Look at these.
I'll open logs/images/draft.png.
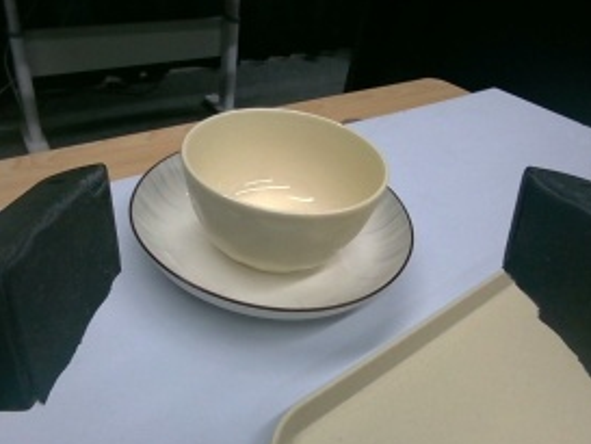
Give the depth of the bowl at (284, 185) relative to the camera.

The bowl at (284, 185) lies at roughly 0.341 m from the camera.

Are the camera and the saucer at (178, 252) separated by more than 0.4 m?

nope

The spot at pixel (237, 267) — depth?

Relative to the camera, the spot at pixel (237, 267) sits at a depth of 0.294 m.

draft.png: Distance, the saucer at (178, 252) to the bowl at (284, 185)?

The actual distance between the saucer at (178, 252) and the bowl at (284, 185) is close to 0.093 m.

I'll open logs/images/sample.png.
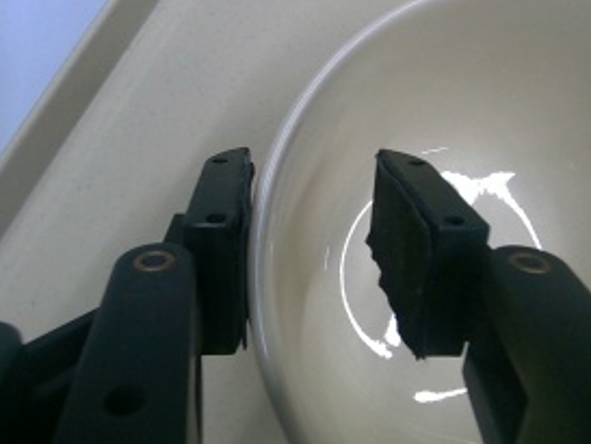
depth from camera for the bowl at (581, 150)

Along the camera's viewing axis, the bowl at (581, 150) is 0.134 m out.

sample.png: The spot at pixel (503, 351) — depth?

Relative to the camera, the spot at pixel (503, 351) sits at a depth of 0.071 m.

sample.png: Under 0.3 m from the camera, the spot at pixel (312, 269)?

yep

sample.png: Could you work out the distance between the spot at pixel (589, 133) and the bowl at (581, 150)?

From the spot at pixel (589, 133) to the bowl at (581, 150) it is 0.006 m.

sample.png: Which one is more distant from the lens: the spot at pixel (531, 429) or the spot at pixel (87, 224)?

Looking at the spot at pixel (531, 429) and the spot at pixel (87, 224), the one further back is the spot at pixel (87, 224).

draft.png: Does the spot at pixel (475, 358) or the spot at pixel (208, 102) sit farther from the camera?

Ranking the spot at pixel (475, 358) and the spot at pixel (208, 102) by depth, the farther comes out as the spot at pixel (208, 102).

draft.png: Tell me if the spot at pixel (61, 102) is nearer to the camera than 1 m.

nope

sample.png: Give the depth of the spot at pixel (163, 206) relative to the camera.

In camera coordinates, the spot at pixel (163, 206) has a depth of 0.144 m.

